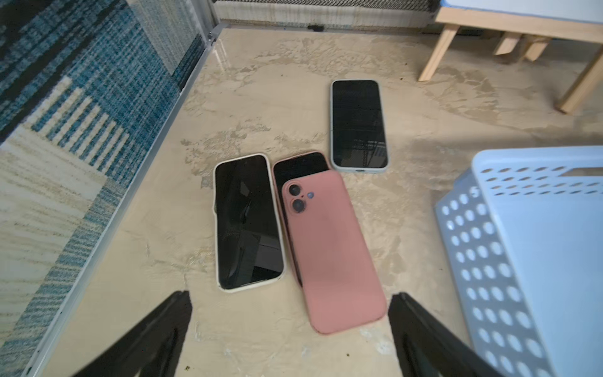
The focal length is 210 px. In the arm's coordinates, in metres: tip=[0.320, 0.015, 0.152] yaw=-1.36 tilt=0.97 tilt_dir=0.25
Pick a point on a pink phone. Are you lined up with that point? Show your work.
Pink phone: at (332, 254)
Going straight down, the gripper lands at: (299, 304)
Offset right in the picture ≈ 0.034 m
Offset up in the picture ≈ 0.042 m
Picture right, in the arm's axes = (cos(yaw), sin(yaw)) = (cos(-1.36), sin(-1.36)) = (0.209, -0.978)
Picture up, in the arm's axes = (-sin(yaw), cos(yaw)) = (0.978, 0.209)
Move = offset right * picture right + offset up * picture up = 0.034 * (0.209, -0.978) + 0.042 * (0.978, 0.209) = (0.048, -0.024) m
Target = tip + move = (0.320, 0.015) + (0.048, -0.024) = (0.368, -0.009) m
Distance to move = sqrt(0.048^2 + (-0.024)^2) = 0.054 m
Lined up (within 0.02 m)? 0.054 >= 0.02, so no
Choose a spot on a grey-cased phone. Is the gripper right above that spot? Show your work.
Grey-cased phone: at (359, 123)
Going straight down, the gripper lands at: (299, 304)
Offset right in the picture ≈ 0.085 m
Offset up in the picture ≈ 0.202 m
Picture right, in the arm's axes = (cos(yaw), sin(yaw)) = (cos(-1.36), sin(-1.36)) = (0.209, -0.978)
Picture up, in the arm's axes = (-sin(yaw), cos(yaw)) = (0.978, 0.209)
Move = offset right * picture right + offset up * picture up = 0.085 * (0.209, -0.978) + 0.202 * (0.978, 0.209) = (0.215, -0.041) m
Target = tip + move = (0.320, 0.015) + (0.215, -0.041) = (0.535, -0.026) m
Distance to move = sqrt(0.215^2 + (-0.041)^2) = 0.219 m
Lined up (within 0.02 m)? 0.219 >= 0.02, so no
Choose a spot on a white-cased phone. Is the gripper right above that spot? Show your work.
White-cased phone: at (248, 221)
Going straight down, the gripper lands at: (299, 304)
Offset right in the picture ≈ -0.060 m
Offset up in the picture ≈ 0.080 m
Picture right, in the arm's axes = (cos(yaw), sin(yaw)) = (cos(-1.36), sin(-1.36)) = (0.209, -0.978)
Picture up, in the arm's axes = (-sin(yaw), cos(yaw)) = (0.978, 0.209)
Move = offset right * picture right + offset up * picture up = -0.060 * (0.209, -0.978) + 0.080 * (0.978, 0.209) = (0.066, 0.075) m
Target = tip + move = (0.320, 0.015) + (0.066, 0.075) = (0.386, 0.090) m
Distance to move = sqrt(0.066^2 + 0.075^2) = 0.100 m
Lined up (within 0.02 m)? 0.100 >= 0.02, so no
